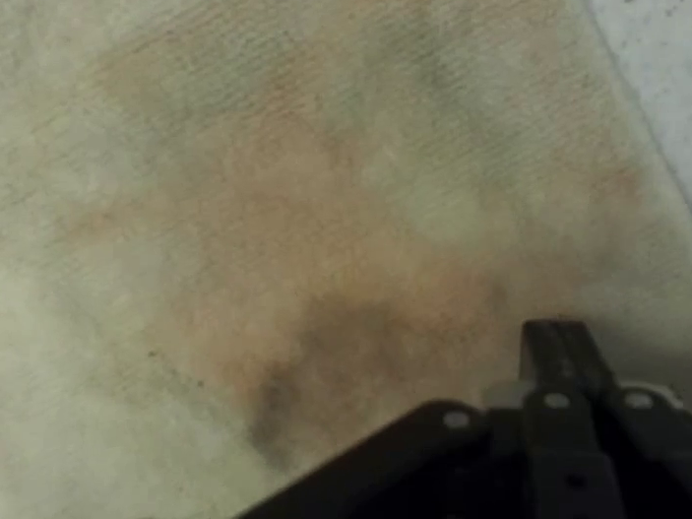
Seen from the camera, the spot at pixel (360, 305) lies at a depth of 18 centimetres.
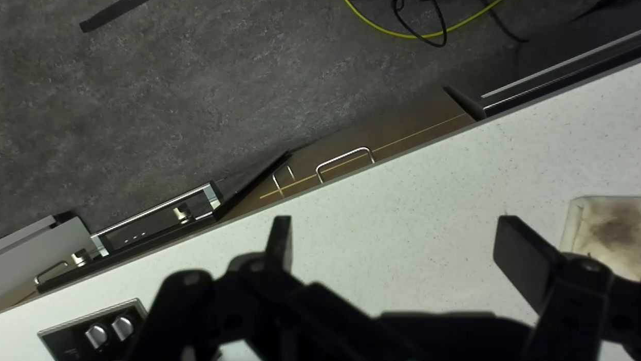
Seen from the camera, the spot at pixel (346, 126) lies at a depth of 148 centimetres.
